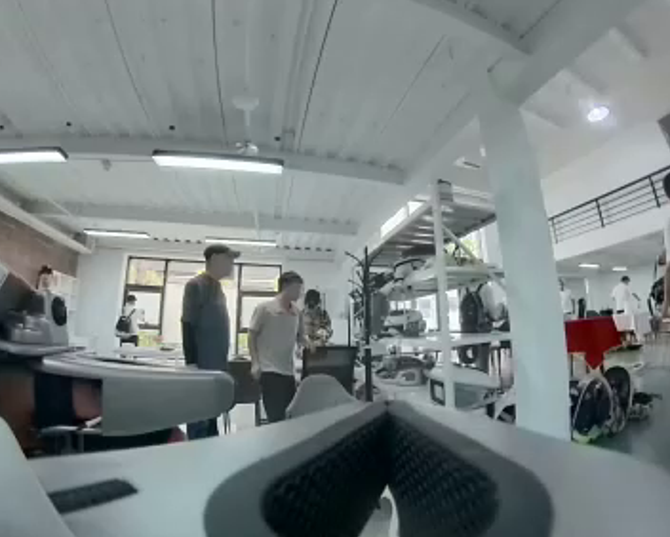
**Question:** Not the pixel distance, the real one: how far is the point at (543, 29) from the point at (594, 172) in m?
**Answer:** 5.6 m

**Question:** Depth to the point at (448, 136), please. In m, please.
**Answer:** 2.0 m

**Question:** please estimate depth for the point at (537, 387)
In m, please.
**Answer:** 1.2 m

